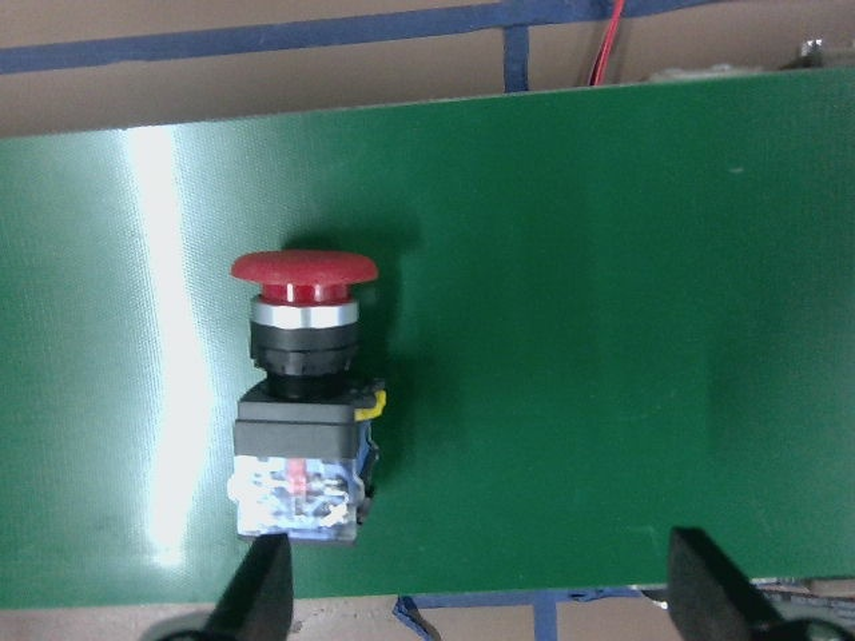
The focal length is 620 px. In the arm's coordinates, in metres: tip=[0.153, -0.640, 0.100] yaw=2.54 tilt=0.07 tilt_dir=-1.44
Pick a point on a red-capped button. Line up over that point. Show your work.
Red-capped button: pixel (295, 277)
Where the gripper would land: (473, 497)
Offset right in the picture ≈ -0.046 m
Offset up in the picture ≈ 0.070 m
Picture right, in the arm's axes = (cos(yaw), sin(yaw)) = (cos(2.54), sin(2.54)) = (-0.824, 0.566)
Picture up, in the arm's axes = (-sin(yaw), cos(yaw)) = (-0.566, -0.824)
Move = offset right · picture right + offset up · picture up = -0.046 · (-0.824, 0.566) + 0.070 · (-0.566, -0.824) = (-0.002, -0.084) m
Goal = tip + move = (0.153, -0.640) + (-0.002, -0.084) = (0.151, -0.724) m
Distance to move = √((-0.002)² + (-0.084)²) = 0.084 m
Already lined up (within 0.02 m)? 0.084 ≥ 0.02, so no
